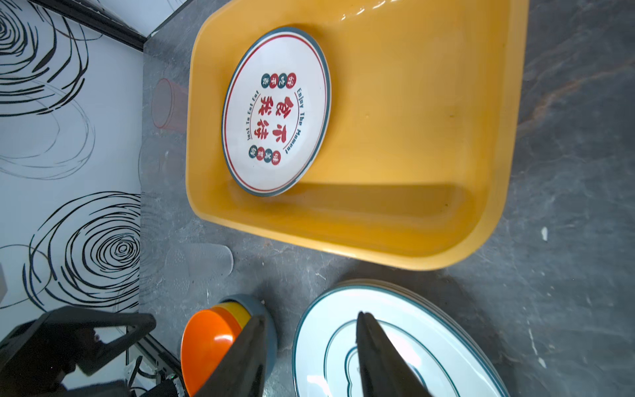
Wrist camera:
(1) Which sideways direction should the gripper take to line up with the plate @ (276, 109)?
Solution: left
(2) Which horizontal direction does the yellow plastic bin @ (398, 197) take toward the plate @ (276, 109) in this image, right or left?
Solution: left
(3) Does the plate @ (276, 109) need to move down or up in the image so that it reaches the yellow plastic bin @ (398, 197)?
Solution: down
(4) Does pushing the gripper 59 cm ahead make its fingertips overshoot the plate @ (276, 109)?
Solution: yes
